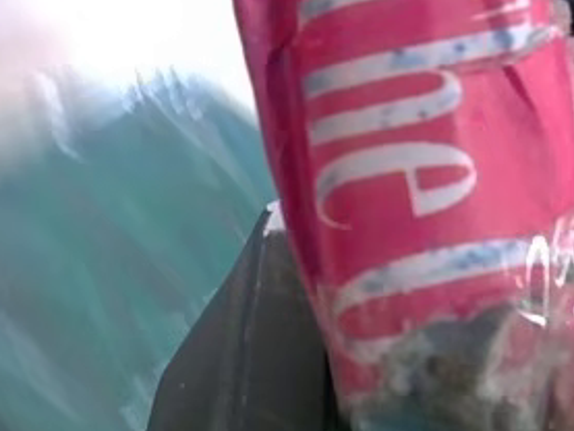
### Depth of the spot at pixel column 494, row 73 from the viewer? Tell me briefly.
6 cm or so.

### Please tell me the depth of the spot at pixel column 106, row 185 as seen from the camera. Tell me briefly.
I'd say 26 cm.

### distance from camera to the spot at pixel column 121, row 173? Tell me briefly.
I'd estimate 27 cm.

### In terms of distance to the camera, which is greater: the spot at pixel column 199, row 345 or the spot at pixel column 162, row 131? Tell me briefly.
The spot at pixel column 162, row 131 is further.

